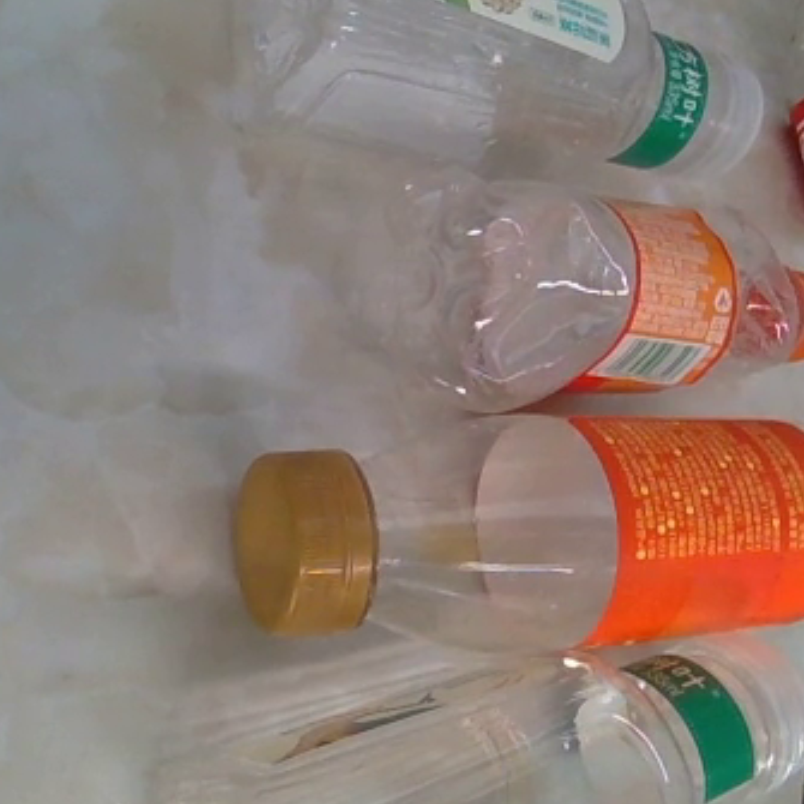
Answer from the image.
If the gold cap located at 303,505 and the labelled bottle located at 649,490 were swept rightward together in the camera's view, which of the labelled bottle located at 649,490 or the gold cap located at 303,505 would be at the back, liable to be bumped from behind?
the gold cap
If columns are counted from the image's right edge, is the labelled bottle located at 649,490's column number minus the gold cap located at 303,505's positive or negative?
negative
